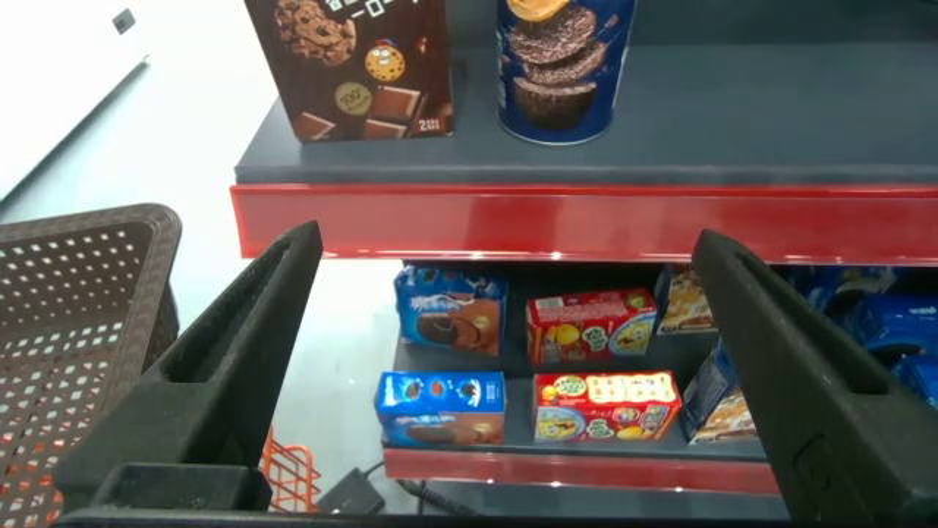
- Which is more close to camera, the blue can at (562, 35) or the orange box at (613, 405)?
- Looks like the blue can.
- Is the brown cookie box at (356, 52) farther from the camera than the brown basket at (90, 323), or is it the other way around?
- I think the brown basket.
